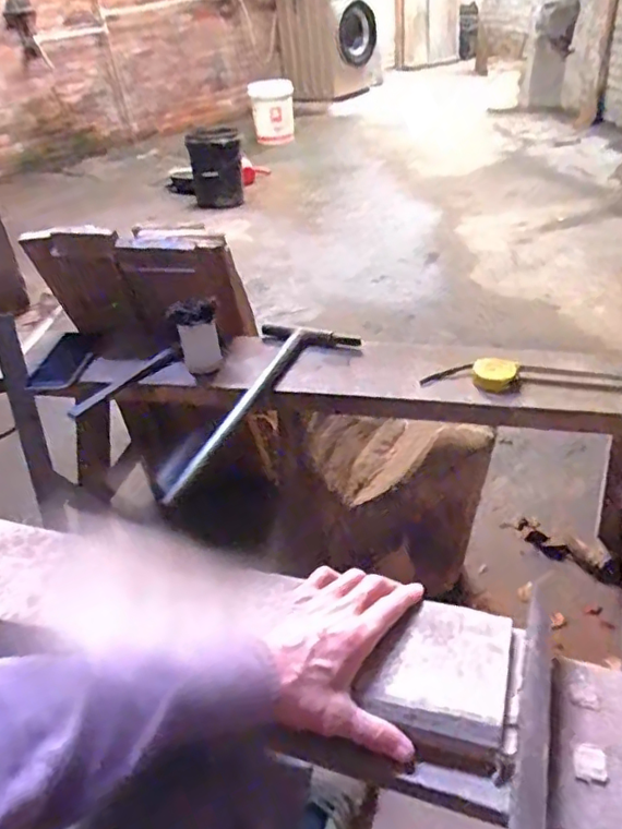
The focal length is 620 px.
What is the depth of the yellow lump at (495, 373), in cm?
84.4
